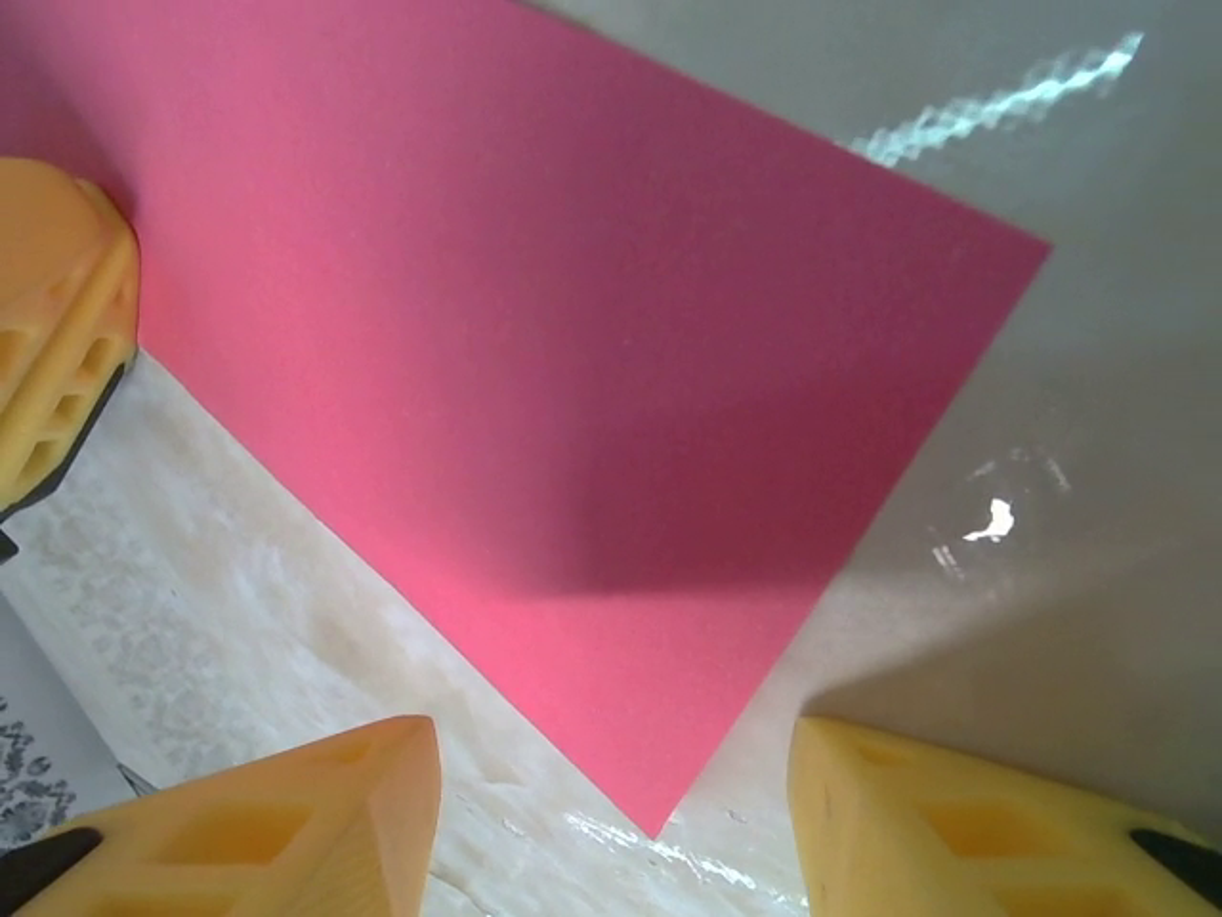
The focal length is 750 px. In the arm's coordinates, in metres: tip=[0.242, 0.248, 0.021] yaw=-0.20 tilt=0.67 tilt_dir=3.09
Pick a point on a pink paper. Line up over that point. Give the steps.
Pink paper: pixel (596, 344)
Spot straight below the gripper: (671, 690)
Error right in the image ≈ -0.011 m
Error up in the image ≈ 0.048 m
Image right, in the arm's axes = (cos(yaw), sin(yaw)) = (cos(-0.20), sin(-0.20)) = (0.980, -0.199)
Image up, in the arm's axes = (-sin(yaw), cos(yaw)) = (0.199, 0.980)
Move = error right × image right + error up × image up = -0.011 × (0.980, -0.199) + 0.048 × (0.199, 0.980) = (-0.001, 0.049) m
Target = tip + move = (0.242, 0.248) + (-0.001, 0.049) = (0.241, 0.297) m
Length of the move = √((-0.001)² + 0.049²) = 0.049 m
Lined up to begin with (within 0.02 m)? 0.049 ≥ 0.02, so no
